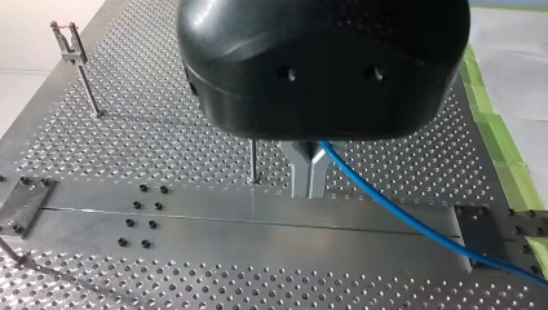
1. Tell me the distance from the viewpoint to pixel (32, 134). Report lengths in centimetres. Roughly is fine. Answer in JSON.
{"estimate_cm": 64}
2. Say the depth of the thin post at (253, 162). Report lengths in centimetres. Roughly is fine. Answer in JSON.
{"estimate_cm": 57}
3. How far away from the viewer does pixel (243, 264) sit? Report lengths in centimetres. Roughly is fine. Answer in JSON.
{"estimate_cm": 50}
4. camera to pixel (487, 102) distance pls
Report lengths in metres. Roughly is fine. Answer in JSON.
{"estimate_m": 0.73}
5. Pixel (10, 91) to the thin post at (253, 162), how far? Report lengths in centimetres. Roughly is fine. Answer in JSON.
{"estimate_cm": 172}
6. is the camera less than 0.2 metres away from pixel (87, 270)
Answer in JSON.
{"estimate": false}
